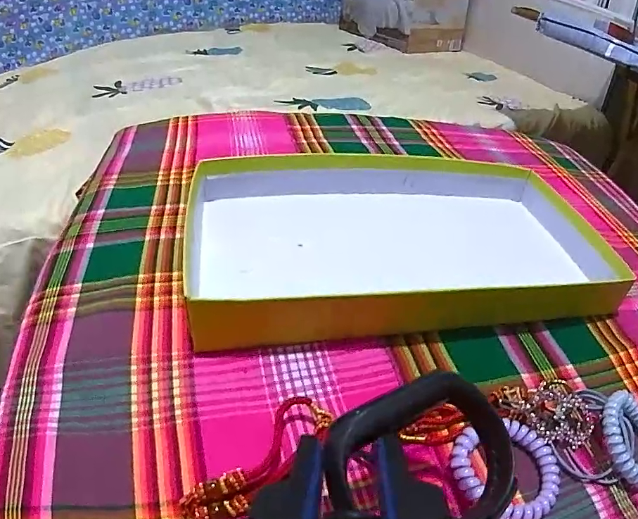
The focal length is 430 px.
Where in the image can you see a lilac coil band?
(529, 474)

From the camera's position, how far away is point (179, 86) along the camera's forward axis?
32.00 inches

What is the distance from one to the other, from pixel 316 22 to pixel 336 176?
4.899ft

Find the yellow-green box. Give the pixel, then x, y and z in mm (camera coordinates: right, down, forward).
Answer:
[409,312], at (44, 25, 207)

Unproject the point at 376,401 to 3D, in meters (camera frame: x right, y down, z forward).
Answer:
(0.017, 0.041, 0.121)

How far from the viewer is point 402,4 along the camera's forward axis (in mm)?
1293

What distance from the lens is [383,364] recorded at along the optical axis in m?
0.204

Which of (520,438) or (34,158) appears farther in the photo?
(34,158)

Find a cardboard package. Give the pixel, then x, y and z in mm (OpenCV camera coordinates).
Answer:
[409, 4], at (282, -881, 1269)

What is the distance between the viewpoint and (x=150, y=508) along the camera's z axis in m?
0.136

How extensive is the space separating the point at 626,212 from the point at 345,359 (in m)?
0.403

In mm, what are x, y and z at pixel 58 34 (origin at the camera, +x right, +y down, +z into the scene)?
(-791, -722, 1016)

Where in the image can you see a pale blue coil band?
(632,444)

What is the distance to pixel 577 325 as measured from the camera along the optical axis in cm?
24.2

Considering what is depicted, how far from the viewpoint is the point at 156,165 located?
35.5cm

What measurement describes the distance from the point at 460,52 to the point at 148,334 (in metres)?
1.640

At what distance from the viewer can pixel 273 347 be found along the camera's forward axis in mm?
206

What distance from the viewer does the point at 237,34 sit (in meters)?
1.283

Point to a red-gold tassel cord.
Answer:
[241, 488]

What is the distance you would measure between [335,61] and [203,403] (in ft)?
3.599

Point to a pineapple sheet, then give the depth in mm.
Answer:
(1,146), 581 mm

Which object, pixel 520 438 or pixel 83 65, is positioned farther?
pixel 83 65

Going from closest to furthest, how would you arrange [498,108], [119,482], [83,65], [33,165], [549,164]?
[119,482]
[549,164]
[33,165]
[498,108]
[83,65]
